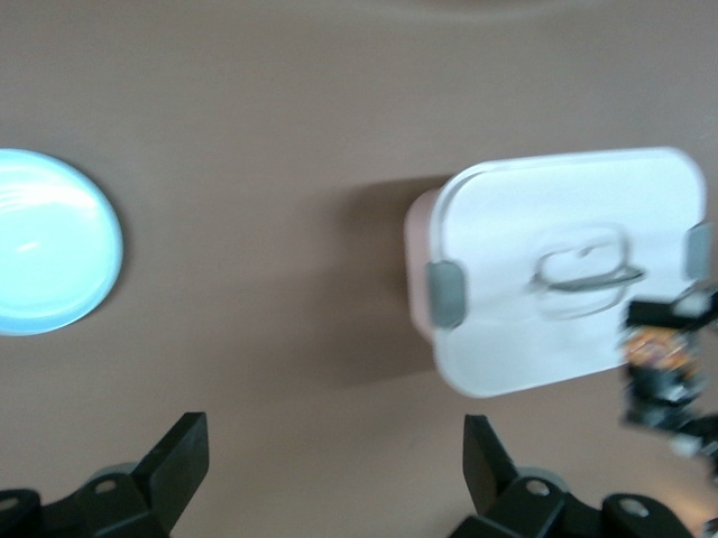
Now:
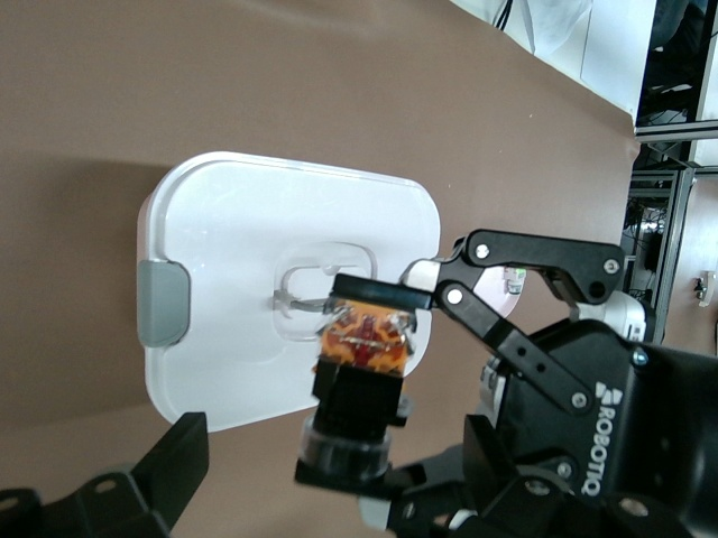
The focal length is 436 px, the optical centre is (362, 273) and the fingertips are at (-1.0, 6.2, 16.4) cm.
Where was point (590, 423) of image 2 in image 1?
out of view
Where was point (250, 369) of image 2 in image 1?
[519, 344]
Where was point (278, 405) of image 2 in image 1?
[546, 375]
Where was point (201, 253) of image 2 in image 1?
[474, 251]
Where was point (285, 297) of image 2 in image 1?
[542, 281]
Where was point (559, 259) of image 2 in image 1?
out of view
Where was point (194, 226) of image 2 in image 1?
[467, 230]
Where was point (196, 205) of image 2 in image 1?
[467, 212]
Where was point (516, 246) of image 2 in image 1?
out of view
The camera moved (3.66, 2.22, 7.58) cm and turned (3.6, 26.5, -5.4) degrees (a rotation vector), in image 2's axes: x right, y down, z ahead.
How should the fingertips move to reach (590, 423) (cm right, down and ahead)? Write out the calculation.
Match in image 1: out of view, so can't triangulate
Depth by eye ≈ 16.0 cm
Right of the camera = (x - centre x) × depth / focal length = (590 - 362) × 16.0 / 436 = 8.4 cm
Down from the camera = (y - centre y) × depth / focal length = (423 - 273) × 16.0 / 436 = 5.5 cm
From the fingertips = (right, down, depth) - fingertips = (8.4, 5.5, 16.0) - (-1.0, 6.2, 16.4) = (9.4, -0.7, -0.4) cm
Between the fingers? no
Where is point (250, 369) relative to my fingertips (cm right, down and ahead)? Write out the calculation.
Match in image 1: (519, 344)
Lens distortion: small
Without the rotation = (519, 344) rotated by (-3.6, -26.5, 5.4) degrees = (303, 373)
Parallax in x = 303 - 250 = 53 px
Pixels from centre = 303 - 362 = -59 px
Depth = (focal length × move right - pixels from centre × move ahead) / parallax = (436 × 3.66 - (-59) × 7.58) / 53 = (1595.76 - (-447.22)) / 53 = 2042.98 / 53 = 38.5 cm
Right of the camera = (x - centre x) × depth / focal length = (250 - 362) × 38.5 / 436 = -9.9 cm
Down from the camera = (y - centre y) × depth / focal length = (369 - 273) × 38.5 / 436 = 8.5 cm
From the fingertips = (right, down, depth) - fingertips = (-9.9, 8.5, 38.5) - (-1.0, 6.2, 16.4) = (-8.9, 2.3, 22.1) cm
Between the fingers? no
